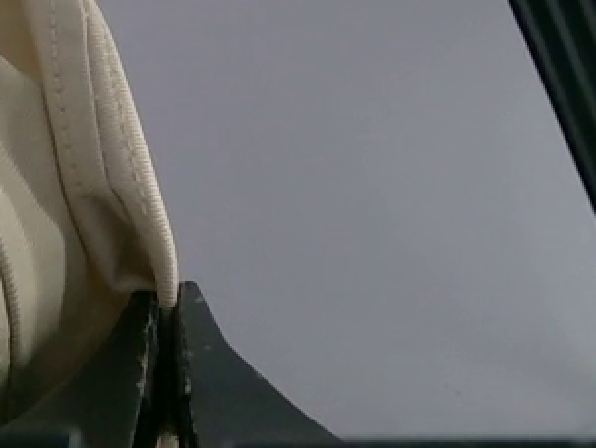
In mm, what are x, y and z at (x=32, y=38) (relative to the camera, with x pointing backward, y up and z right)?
(-121, 31, -44)

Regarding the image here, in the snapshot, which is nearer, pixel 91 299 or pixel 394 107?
pixel 91 299

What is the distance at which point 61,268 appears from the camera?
12.3 cm

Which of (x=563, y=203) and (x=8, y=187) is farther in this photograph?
(x=563, y=203)

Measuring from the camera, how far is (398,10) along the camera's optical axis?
0.88 meters

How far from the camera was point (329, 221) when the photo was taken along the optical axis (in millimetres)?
887

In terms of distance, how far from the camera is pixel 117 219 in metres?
0.13

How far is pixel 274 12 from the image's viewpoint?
2.752ft

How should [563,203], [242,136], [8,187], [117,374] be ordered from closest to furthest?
[117,374], [8,187], [242,136], [563,203]

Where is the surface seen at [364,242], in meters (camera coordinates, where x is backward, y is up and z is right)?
(-0.902, -0.021, 0.073)

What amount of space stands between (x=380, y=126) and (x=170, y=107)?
0.787 ft

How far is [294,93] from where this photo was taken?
0.86 m

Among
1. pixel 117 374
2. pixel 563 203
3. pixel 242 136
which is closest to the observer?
pixel 117 374

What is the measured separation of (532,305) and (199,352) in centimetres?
91.7

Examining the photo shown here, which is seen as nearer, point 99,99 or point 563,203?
point 99,99

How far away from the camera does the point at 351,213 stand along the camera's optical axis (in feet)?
2.93

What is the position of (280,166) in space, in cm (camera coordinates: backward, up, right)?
(-86.3, 6.5, -2.2)

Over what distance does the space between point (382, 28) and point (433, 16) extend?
6.1 cm

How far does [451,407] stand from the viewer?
3.161 feet

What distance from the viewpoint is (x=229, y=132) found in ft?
2.76

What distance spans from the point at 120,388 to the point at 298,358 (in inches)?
32.27

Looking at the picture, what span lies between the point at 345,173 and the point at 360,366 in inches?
8.92

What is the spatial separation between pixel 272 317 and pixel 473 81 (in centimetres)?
35.3
